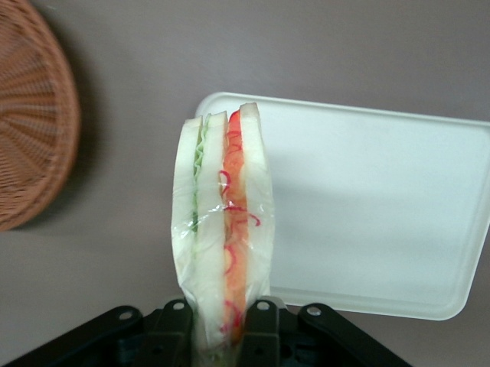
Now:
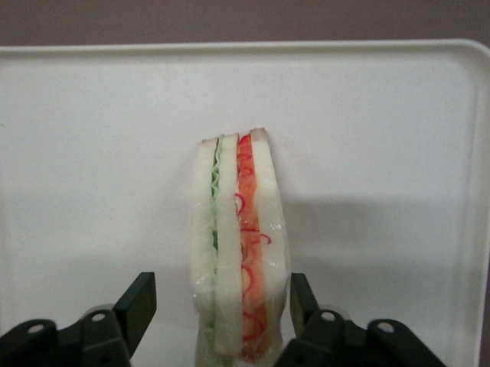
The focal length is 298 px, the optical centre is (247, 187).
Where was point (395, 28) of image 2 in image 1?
[457, 109]
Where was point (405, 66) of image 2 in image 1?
[459, 132]
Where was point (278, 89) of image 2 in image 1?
[385, 135]
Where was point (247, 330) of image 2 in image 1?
moved
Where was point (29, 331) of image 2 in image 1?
on the gripper
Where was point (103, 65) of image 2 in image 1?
[286, 108]
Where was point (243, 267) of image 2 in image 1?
moved
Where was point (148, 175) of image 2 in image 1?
[300, 175]
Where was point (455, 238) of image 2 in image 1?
[467, 230]
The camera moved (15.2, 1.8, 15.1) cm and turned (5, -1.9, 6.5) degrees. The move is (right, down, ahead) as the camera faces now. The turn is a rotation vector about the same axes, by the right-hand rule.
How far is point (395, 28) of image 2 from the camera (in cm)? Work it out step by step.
Match in image 1: (457, 109)
Lens distortion: small
With the camera's turn undone = (457, 109) rotated by (-5, 1.9, -6.5) degrees = (458, 111)
Shift in y = 111 - 28 = 83 px
Pixels from centre = 111 - 187 = -76 px
Depth = (focal length * move down - pixels from centre * move ahead) / shift = (298 * 1.8 - (-76) * 15.1) / 83 = (536.4 - (-1147.6)) / 83 = 1684 / 83 = 20.3 cm
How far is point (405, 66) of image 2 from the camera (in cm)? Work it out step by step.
Match in image 1: (459, 132)
Lens distortion: small
With the camera's turn undone = (459, 132) rotated by (-5, 1.9, -6.5) degrees = (464, 133)
Shift in y = 133 - 66 = 67 px
Pixels from centre = 133 - 187 = -54 px
Depth = (focal length * move down - pixels from centre * move ahead) / shift = (298 * 1.8 - (-54) * 15.1) / 67 = (536.4 - (-815.4)) / 67 = 1351.8 / 67 = 20.2 cm
